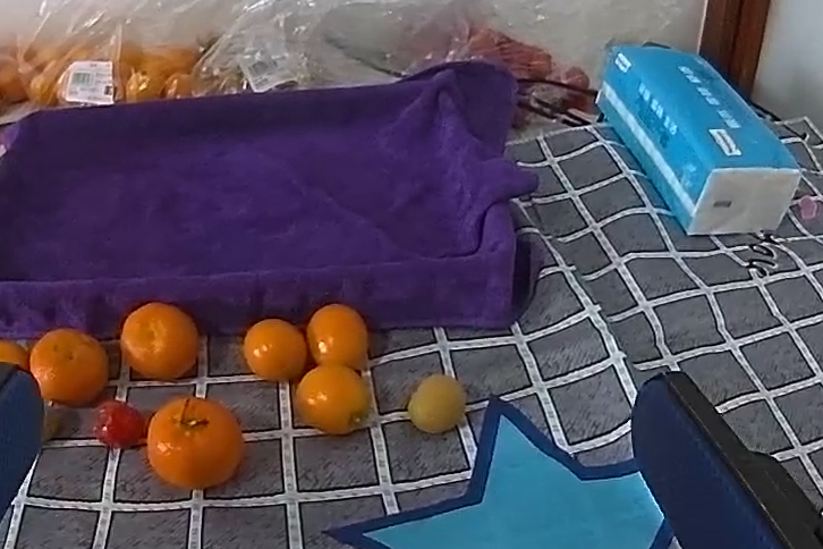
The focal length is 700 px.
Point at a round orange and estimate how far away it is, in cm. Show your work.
Pixel: (155, 334)
Edges: (159, 303), (159, 380)
Size in the image = 380 - 303 = 77 px
Actual size ≈ 3.9 cm
Depth = focal length * actual size / size in the image = 700 * 3.9 / 77 = 35.5 cm
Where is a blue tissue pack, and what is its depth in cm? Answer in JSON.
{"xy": [704, 150], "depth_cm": 38.9}
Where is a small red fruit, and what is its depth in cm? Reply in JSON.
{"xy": [118, 421], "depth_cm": 30.1}
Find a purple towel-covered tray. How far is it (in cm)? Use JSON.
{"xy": [238, 211], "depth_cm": 45.7}
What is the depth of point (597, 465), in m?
0.285
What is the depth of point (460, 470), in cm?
29.4
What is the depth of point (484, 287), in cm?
35.9
